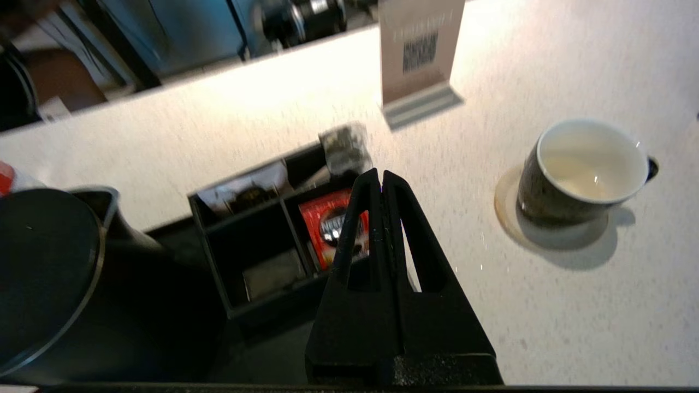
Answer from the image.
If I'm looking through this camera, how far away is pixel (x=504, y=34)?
49.9 cm.
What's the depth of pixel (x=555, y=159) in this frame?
33.1 cm.
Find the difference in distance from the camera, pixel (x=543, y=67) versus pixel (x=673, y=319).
13.5 cm.
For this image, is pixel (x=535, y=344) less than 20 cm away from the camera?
No.
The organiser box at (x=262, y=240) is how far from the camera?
37.2 cm.
